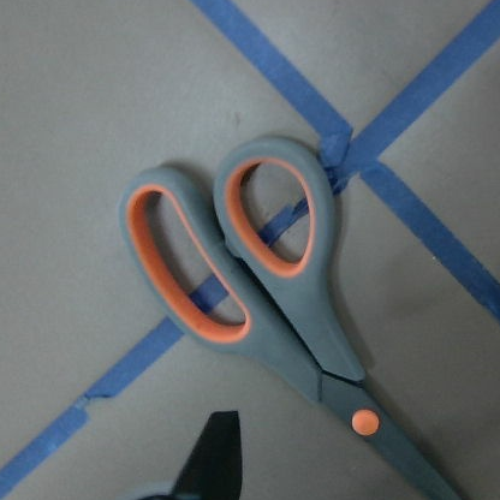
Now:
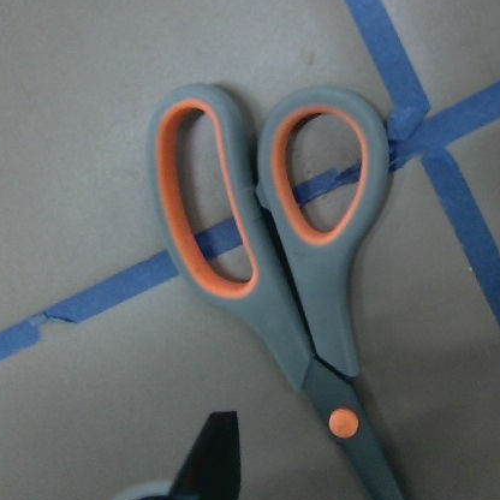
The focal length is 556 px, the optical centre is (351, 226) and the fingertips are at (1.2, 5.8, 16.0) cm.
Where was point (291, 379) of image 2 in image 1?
[307, 396]
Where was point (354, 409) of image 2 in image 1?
[371, 408]
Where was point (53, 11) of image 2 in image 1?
[13, 140]
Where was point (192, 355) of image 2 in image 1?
[219, 397]
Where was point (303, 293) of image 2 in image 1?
[294, 320]
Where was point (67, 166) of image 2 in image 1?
[65, 267]
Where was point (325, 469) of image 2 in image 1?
[364, 466]
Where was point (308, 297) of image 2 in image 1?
[299, 322]
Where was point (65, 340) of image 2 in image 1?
[109, 414]
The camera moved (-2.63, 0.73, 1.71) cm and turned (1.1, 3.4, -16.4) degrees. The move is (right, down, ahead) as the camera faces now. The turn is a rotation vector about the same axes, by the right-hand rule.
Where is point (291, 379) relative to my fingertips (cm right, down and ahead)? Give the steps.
In image 1: (307, 396)
Lens distortion: small
Without the rotation = (307, 396) rotated by (-1.1, -3.4, 16.4) degrees = (225, 385)
Parallax in x = 225 − 291 = -66 px
Pixels from centre = 225 − 351 = -126 px
Depth = (focal length × move right − pixels from centre × move ahead) ÷ parallax = (556 × (-2.63) − (-126) × 1.71) ÷ (-66) = (-1462.28 − (-215.46)) ÷ (-66) = -1246.82 ÷ (-66) = 18.9 cm
Right of the camera = (x − centre x) × depth ÷ focal length = (291 − 351) × 18.9 ÷ 556 = -2.0 cm
Down from the camera = (y − centre y) × depth ÷ focal length = (379 − 226) × 18.9 ÷ 556 = 5.2 cm
From the fingertips = (right, down, depth) − fingertips = (-2.0, 5.2, 18.9) − (1.2, 5.8, 16.0) = (-3.2, -0.6, 2.9) cm
Is that point where the fingertips would close? no
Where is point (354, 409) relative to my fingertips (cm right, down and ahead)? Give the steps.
In image 1: (371, 408)
Lens distortion: small
Without the rotation = (371, 408) rotated by (-1.1, -3.4, 16.4) degrees = (284, 414)
Parallax in x = 284 − 354 = -70 px
Pixels from centre = 284 − 351 = -67 px
Depth = (focal length × move right − pixels from centre × move ahead) ÷ parallax = (556 × (-2.63) − (-67) × 1.71) ÷ (-70) = (-1462.28 − (-114.57)) ÷ (-70) = -1347.71 ÷ (-70) = 19.3 cm
Right of the camera = (x − centre x) × depth ÷ focal length = (354 − 351) × 19.3 ÷ 556 = 0.1 cm
Down from the camera = (y − centre y) × depth ÷ focal length = (409 − 226) × 19.3 ÷ 556 = 6.4 cm
From the fingertips = (right, down, depth) − fingertips = (0.1, 6.4, 19.3) − (1.2, 5.8, 16.0) = (-1.1, 0.6, 3.3) cm
Is that point where the fingertips would close? no
